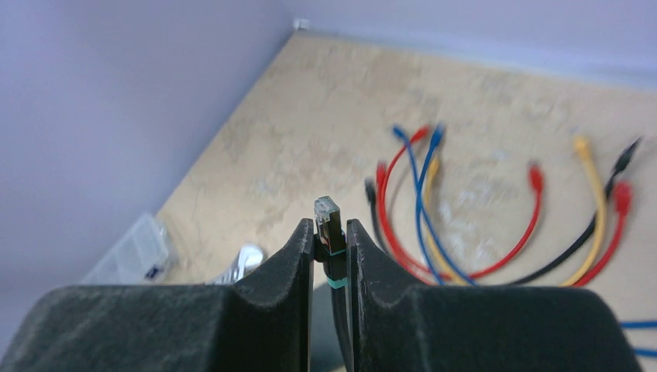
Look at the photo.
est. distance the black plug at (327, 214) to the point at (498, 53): 50.4 centimeters
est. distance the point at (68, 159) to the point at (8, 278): 24.9 centimeters
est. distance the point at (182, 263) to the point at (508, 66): 64.1 centimeters
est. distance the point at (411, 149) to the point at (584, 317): 48.6 centimeters
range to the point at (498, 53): 51.2 centimeters
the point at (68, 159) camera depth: 60.8 centimeters
